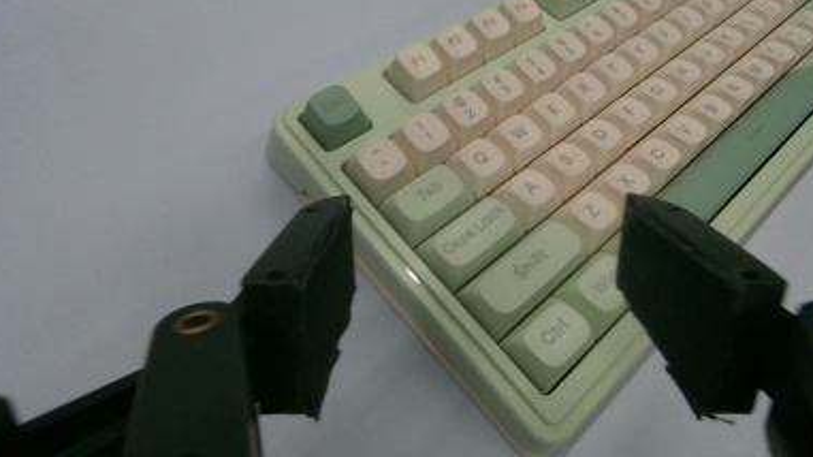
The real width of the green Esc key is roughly 0.018 m.
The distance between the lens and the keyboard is 0.189 m.
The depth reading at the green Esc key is 0.156 m.
